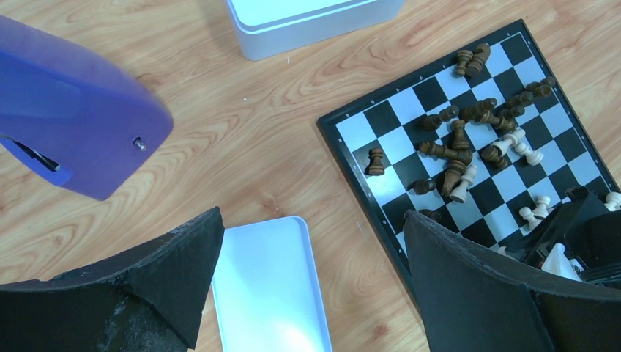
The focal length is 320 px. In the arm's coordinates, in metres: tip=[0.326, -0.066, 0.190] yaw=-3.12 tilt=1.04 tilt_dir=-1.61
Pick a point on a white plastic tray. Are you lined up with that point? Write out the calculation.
White plastic tray: pixel (270, 313)
Where the gripper would land if it went straight down: (296, 220)
Error right in the picture ≈ -0.023 m
Error up in the picture ≈ -0.092 m
Picture right, in the arm's axes = (cos(yaw), sin(yaw)) = (cos(-3.12), sin(-3.12)) = (-1.000, -0.022)
Picture up, in the arm's axes = (-sin(yaw), cos(yaw)) = (0.022, -1.000)
Move = error right · picture right + error up · picture up = -0.023 · (-1.000, -0.022) + (-0.092) · (0.022, -1.000) = (0.021, 0.093) m
Target = tip + move = (0.326, -0.066) + (0.021, 0.093) = (0.347, 0.027) m
Length of the move = √(0.021² + 0.093²) = 0.095 m
Lined up (within 0.02 m)? 0.095 ≥ 0.02, so no
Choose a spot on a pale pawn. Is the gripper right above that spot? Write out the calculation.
Pale pawn: pixel (458, 194)
Where the gripper would land if it went straight down: (296, 220)
Error right in the picture ≈ 0.164 m
Error up in the picture ≈ 0.027 m
Picture right, in the arm's axes = (cos(yaw), sin(yaw)) = (cos(-3.12), sin(-3.12)) = (-1.000, -0.022)
Picture up, in the arm's axes = (-sin(yaw), cos(yaw)) = (0.022, -1.000)
Move = error right · picture right + error up · picture up = 0.164 · (-1.000, -0.022) + 0.027 · (0.022, -1.000) = (-0.163, -0.031) m
Target = tip + move = (0.326, -0.066) + (-0.163, -0.031) = (0.163, -0.097) m
Length of the move = √((-0.163)² + (-0.031)²) = 0.166 m
Lined up (within 0.02 m)? 0.166 ≥ 0.02, so no
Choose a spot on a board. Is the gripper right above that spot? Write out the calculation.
Board: pixel (378, 121)
Where the gripper would land if it went straight down: (296, 220)
Error right in the picture ≈ 0.084 m
Error up in the picture ≈ 0.104 m
Picture right, in the arm's axes = (cos(yaw), sin(yaw)) = (cos(-3.12), sin(-3.12)) = (-1.000, -0.022)
Picture up, in the arm's axes = (-sin(yaw), cos(yaw)) = (0.022, -1.000)
Move = error right · picture right + error up · picture up = 0.084 · (-1.000, -0.022) + 0.104 · (0.022, -1.000) = (-0.082, -0.106) m
Target = tip + move = (0.326, -0.066) + (-0.082, -0.106) = (0.244, -0.172) m
Length of the move = √((-0.082)² + (-0.106)²) = 0.134 m
Lined up (within 0.02 m)? 0.134 ≥ 0.02, so no
